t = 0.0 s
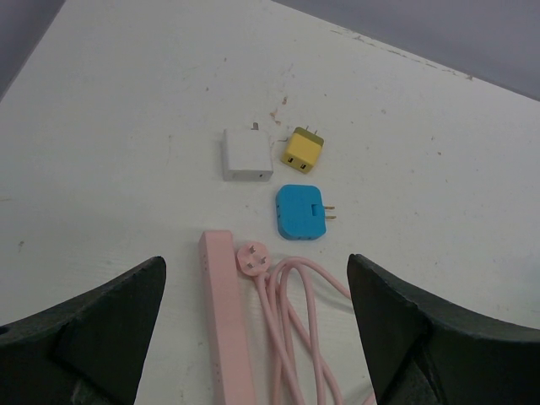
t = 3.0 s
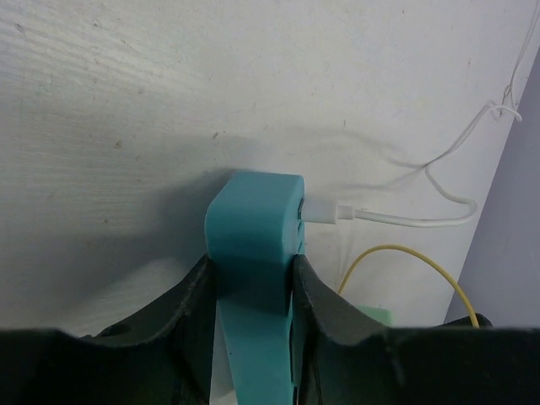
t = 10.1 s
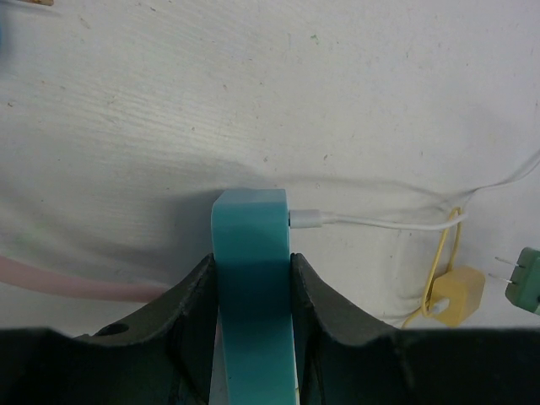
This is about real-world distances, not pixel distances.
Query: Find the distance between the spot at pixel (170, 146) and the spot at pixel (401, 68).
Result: About 0.175 m, straight-line.
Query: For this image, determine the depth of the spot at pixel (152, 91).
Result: It's about 0.147 m away.
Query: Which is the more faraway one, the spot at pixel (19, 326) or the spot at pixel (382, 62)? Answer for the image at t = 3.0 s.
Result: I'd go with the spot at pixel (382, 62).
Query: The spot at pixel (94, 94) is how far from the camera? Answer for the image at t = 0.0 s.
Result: I'd estimate 0.382 m.
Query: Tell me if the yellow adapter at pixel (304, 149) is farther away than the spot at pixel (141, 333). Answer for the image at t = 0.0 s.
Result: Yes.
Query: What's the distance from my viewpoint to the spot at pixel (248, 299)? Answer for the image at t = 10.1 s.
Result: I'd say 0.134 m.
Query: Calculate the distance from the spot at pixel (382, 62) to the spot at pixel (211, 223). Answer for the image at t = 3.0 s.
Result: About 0.178 m apart.
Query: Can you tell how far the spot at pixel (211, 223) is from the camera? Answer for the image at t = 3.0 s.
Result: Roughly 0.129 m from the viewpoint.
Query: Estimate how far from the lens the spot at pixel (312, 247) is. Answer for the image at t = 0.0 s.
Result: Estimated at 0.386 m.
